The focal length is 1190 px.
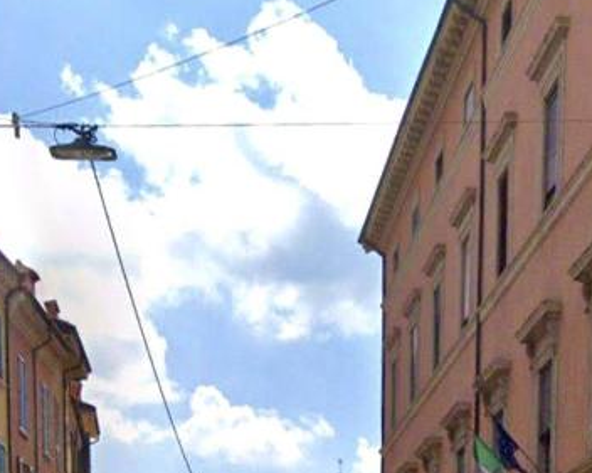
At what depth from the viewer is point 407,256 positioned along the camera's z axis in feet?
94.3

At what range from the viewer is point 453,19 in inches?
856

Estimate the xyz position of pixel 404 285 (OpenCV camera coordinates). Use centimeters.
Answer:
(266, 120, 2926)

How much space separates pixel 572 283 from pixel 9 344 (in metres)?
15.6

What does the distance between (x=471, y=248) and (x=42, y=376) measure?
13840mm

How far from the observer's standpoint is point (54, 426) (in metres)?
32.5

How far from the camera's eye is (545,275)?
53.2 ft

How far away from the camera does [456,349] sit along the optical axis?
22.2 meters

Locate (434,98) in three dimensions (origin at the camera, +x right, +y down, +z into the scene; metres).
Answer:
(2.88, -2.86, 24.64)

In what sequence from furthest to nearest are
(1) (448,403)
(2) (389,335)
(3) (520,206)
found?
1. (2) (389,335)
2. (1) (448,403)
3. (3) (520,206)

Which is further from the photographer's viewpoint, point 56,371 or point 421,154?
point 56,371

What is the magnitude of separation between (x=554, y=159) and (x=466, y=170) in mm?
5367

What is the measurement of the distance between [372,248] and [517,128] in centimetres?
1570

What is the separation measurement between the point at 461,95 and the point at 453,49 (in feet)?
2.88

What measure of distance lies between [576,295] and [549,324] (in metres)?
1.01

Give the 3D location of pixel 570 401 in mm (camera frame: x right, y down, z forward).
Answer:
(3451, 2068, 15031)

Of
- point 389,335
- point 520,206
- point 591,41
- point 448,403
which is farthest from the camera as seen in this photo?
point 389,335

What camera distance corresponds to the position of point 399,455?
29.5m

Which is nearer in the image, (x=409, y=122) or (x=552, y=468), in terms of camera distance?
(x=552, y=468)

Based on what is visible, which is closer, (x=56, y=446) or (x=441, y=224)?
(x=441, y=224)

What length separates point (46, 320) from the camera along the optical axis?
95.9ft

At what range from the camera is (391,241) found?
31974 millimetres

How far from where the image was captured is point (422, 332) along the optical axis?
26560 millimetres
